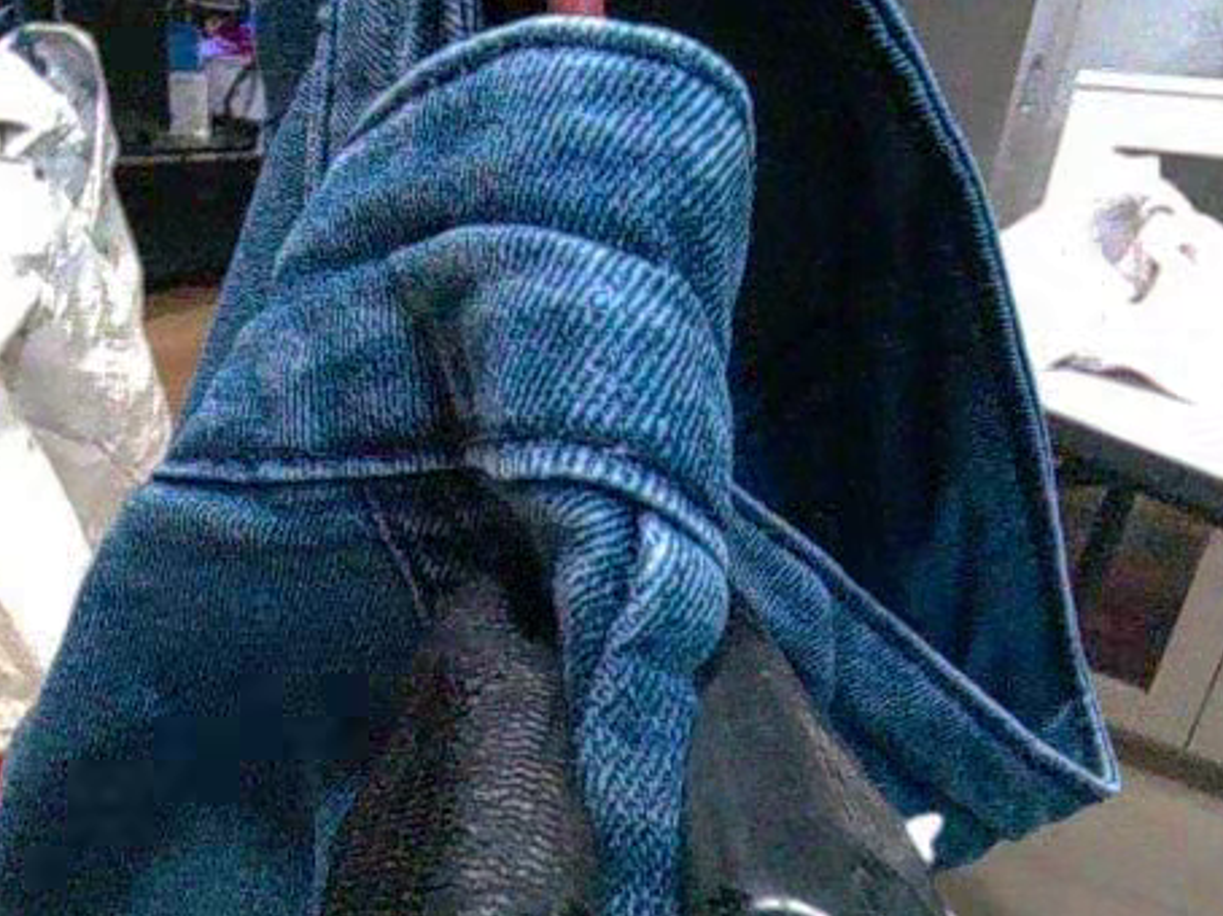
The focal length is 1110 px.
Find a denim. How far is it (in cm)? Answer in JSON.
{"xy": [626, 303], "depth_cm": 7.4}
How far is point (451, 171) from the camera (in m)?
0.084
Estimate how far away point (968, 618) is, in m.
0.128
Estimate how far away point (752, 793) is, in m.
0.061
